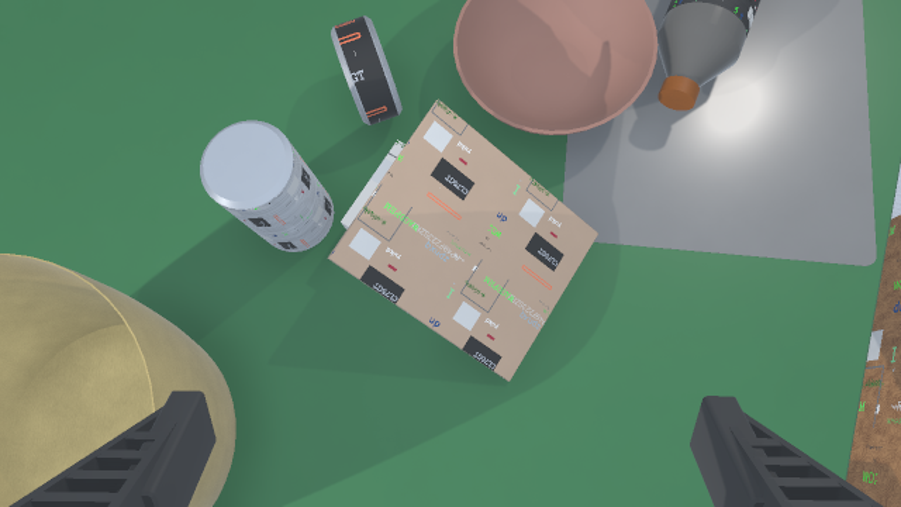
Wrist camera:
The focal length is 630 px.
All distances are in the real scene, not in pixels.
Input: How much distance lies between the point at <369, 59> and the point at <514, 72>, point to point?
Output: 14 cm.
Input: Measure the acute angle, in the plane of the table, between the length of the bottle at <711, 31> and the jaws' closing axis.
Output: 67 degrees.
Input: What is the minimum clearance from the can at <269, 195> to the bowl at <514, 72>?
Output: 14 cm.
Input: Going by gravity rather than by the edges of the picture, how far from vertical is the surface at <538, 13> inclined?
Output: 49 degrees.
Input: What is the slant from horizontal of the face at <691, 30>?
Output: 38 degrees.
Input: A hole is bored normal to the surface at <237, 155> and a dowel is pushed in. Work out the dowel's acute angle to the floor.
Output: 90 degrees.
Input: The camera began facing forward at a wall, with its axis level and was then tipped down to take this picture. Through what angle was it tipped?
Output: 75 degrees.
